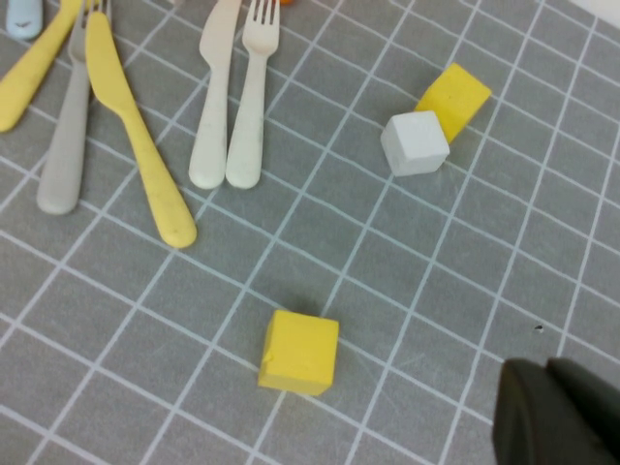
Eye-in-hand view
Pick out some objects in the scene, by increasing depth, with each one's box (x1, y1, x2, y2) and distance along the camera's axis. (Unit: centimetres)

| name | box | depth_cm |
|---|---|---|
| yellow cube | [259, 310, 339, 395] | 31.1 |
| white fork | [37, 0, 90, 215] | 34.7 |
| yellow utensil | [86, 12, 197, 248] | 35.4 |
| yellow utensil | [0, 0, 81, 132] | 37.0 |
| white knife | [189, 0, 242, 189] | 37.6 |
| white cube | [381, 111, 450, 176] | 39.5 |
| yellow cube | [416, 63, 491, 143] | 41.0 |
| white fork | [226, 0, 280, 189] | 43.3 |

